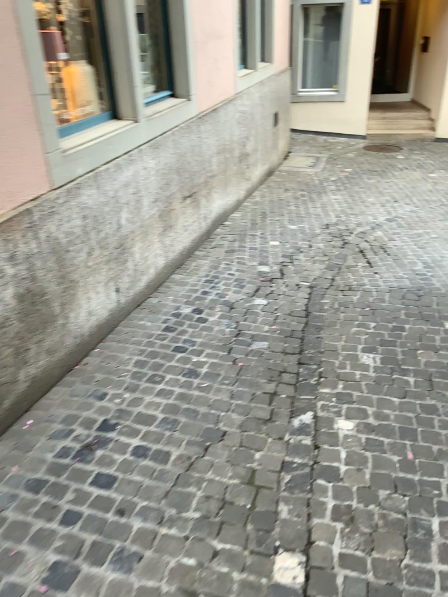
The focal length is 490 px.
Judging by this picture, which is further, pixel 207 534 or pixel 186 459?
pixel 186 459

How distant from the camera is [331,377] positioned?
270 centimetres

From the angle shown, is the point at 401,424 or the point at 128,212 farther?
the point at 128,212

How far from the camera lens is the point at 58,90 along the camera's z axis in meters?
3.09

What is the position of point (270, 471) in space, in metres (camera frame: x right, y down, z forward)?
(0.20, 0.75, 2.07)

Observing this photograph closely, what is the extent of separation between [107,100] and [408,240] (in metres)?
3.13

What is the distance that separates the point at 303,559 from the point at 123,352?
1.61m

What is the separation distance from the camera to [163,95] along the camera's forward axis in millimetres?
4199

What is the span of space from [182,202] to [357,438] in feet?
8.50

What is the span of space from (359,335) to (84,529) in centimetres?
201

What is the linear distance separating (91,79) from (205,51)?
1440 mm

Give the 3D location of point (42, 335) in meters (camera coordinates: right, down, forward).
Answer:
(-0.90, 0.22, 2.47)

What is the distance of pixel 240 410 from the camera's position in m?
2.44

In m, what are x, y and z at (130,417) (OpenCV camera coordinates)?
(-0.44, 0.60, 2.37)

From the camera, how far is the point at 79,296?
2.77m

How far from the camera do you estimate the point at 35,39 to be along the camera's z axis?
2.26m

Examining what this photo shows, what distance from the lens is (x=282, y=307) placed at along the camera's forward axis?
3523 millimetres

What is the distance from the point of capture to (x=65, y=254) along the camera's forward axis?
8.54ft

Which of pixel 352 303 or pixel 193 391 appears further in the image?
pixel 352 303

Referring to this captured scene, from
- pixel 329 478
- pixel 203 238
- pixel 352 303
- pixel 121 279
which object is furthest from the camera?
pixel 203 238

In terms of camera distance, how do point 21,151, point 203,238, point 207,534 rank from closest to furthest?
1. point 207,534
2. point 21,151
3. point 203,238

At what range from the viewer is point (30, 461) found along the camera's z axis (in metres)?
2.08

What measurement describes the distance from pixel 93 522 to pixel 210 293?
6.92 feet
